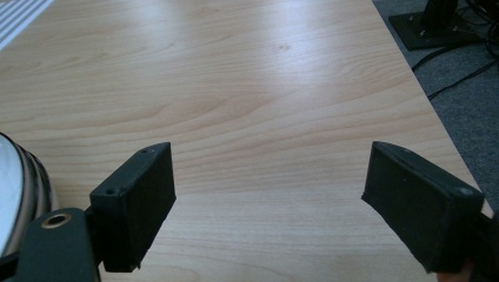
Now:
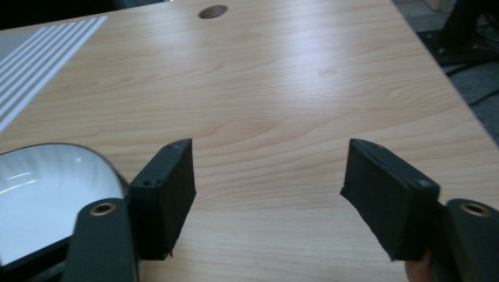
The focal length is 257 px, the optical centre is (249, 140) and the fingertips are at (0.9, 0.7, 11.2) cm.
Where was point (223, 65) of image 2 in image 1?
[175, 42]
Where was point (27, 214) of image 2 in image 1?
out of view
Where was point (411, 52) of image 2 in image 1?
[368, 26]
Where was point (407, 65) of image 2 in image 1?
[363, 39]
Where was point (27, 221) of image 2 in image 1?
out of view
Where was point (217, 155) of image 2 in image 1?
[156, 137]
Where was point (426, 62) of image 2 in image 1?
[382, 36]
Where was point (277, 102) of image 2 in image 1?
[225, 80]
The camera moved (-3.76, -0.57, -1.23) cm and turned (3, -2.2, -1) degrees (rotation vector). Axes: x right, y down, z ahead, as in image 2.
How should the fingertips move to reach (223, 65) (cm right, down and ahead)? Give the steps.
Match in image 1: (175, 42)
Lens distortion: small
Corrected for the turn = (175, 42) rotated by (-3, 2.2, 1) degrees = (188, 57)
Disparity in x = 188 - 223 = -35 px
Pixels from centre = 188 - 249 = -61 px
Depth = (focal length · move right - pixels from centre · move ahead) / disparity = (257 · (-3.76) - (-61) · (-1.23)) / (-35) = (-966.32 - 75.03) / (-35) = -1041.35 / (-35) = 29.8 cm
Right of the camera = (x - centre x) · depth / focal length = (223 - 249) · 29.8 / 257 = -3.0 cm
Down from the camera = (y - centre y) · depth / focal length = (65 - 140) · 29.8 / 257 = -8.7 cm
From the fingertips = (right, down, depth) - fingertips = (-3.0, -8.7, 29.8) - (0.9, 0.7, 11.2) = (-3.9, -9.4, 18.6) cm
Between the fingers? no
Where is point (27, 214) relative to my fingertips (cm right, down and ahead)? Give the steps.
Match in image 1: out of view, so can't triangulate
Estimated depth ≈ 18.1 cm
Right of the camera ≈ -15.8 cm
Down from the camera ≈ 5.3 cm
From the fingertips = (right, down, depth) - fingertips = (-15.8, 5.3, 18.1) - (0.9, 0.7, 11.2) = (-16.7, 4.6, 6.9) cm
Between the fingers? no
